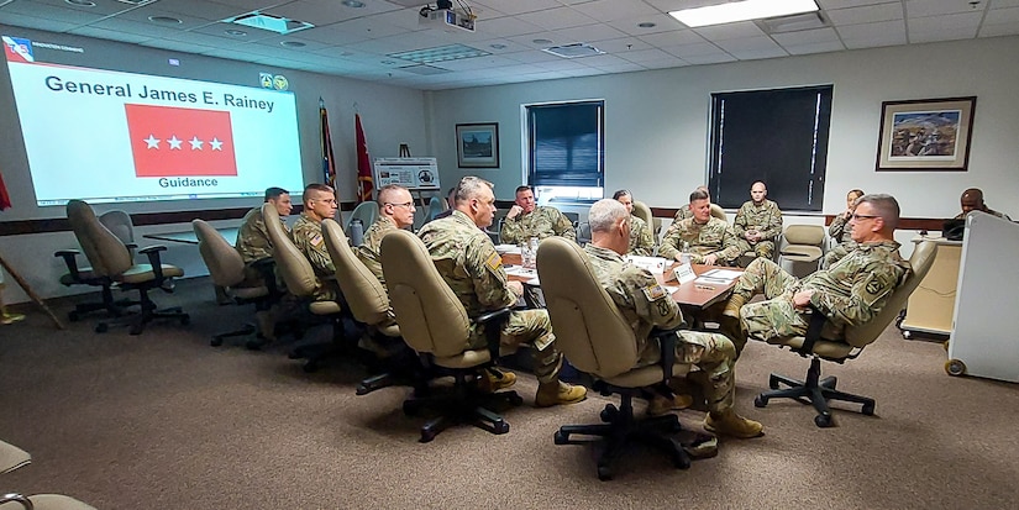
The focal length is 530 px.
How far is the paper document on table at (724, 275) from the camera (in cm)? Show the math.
Endpoints: (702, 274), (740, 276)
Real size ≈ 22.6 cm
Size in pixels = √((740 - 702)² + (276 - 274)²) = 38 px
Depth = focal length × real size / size in pixels = 530 × 22.6 / 38 = 315.2 cm
